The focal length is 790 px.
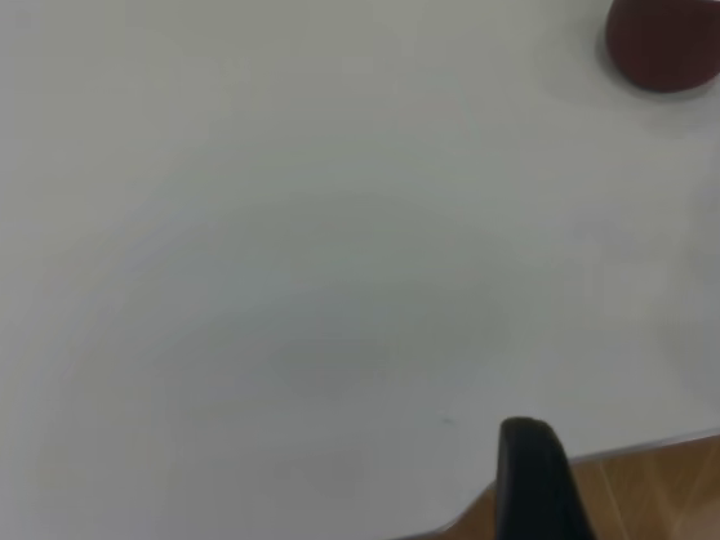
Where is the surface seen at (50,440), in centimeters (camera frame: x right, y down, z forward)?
(-18.6, 10.3, 48.4)

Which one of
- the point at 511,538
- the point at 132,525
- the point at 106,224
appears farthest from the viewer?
the point at 106,224

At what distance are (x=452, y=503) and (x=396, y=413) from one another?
0.063 metres

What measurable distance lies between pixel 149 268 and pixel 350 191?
5.80 inches

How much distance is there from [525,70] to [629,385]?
257 millimetres

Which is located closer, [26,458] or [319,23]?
[26,458]

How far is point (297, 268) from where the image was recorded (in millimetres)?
534

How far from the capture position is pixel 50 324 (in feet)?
1.702

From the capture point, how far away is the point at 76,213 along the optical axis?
0.556 meters

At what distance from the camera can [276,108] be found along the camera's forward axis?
594 millimetres

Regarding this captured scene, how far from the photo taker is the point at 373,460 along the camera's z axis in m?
0.473

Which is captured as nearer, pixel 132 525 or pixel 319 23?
pixel 132 525

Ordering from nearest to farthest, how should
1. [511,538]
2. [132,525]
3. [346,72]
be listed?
[511,538] → [132,525] → [346,72]

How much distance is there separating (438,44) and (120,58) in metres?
0.243

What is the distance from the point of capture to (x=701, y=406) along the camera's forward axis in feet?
1.586

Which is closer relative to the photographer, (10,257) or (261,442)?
(261,442)

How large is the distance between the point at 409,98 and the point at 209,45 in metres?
0.161

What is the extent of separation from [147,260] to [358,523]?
0.736ft

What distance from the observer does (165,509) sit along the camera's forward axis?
46.3cm

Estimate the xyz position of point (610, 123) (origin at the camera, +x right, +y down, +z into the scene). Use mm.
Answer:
(184, -108, 582)

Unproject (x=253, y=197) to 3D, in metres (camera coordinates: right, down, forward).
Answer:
(-0.075, -0.051, 0.560)

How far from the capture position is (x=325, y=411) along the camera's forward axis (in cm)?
48.8

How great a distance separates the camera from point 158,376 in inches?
19.71
